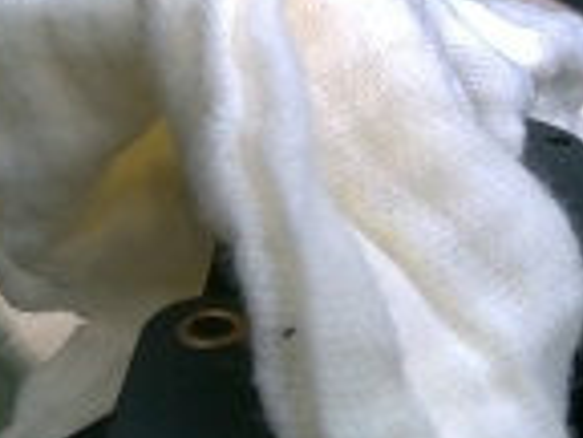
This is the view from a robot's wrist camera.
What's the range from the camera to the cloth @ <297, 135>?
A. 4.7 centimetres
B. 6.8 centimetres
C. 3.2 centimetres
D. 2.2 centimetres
B.

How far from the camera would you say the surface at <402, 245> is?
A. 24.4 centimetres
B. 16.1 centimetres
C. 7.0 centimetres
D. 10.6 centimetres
C.

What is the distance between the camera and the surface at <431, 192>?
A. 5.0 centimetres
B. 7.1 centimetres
B.

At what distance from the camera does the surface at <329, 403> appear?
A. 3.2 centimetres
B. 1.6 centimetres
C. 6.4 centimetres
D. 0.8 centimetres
C.

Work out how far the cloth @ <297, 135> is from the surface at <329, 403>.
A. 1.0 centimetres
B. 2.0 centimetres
B.

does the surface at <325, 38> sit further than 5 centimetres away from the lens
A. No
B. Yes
B.

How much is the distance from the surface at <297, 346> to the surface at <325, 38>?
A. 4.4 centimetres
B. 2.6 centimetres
B.

